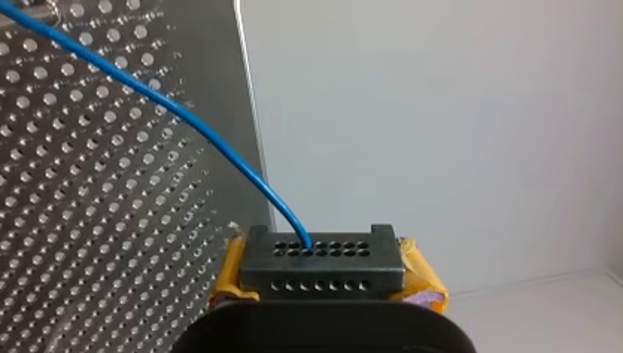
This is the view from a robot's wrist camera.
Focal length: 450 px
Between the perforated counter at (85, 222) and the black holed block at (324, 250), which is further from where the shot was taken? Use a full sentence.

Between the black holed block at (324, 250) and the perforated counter at (85, 222), the more distant from the lens is the perforated counter.

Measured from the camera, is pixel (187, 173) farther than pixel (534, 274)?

Nope

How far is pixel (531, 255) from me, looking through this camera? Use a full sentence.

Measured from the camera, pixel (531, 255) is 53.1 inches away.

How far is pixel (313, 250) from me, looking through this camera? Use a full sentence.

Measured from the camera, pixel (313, 250) is 4.6 inches away.

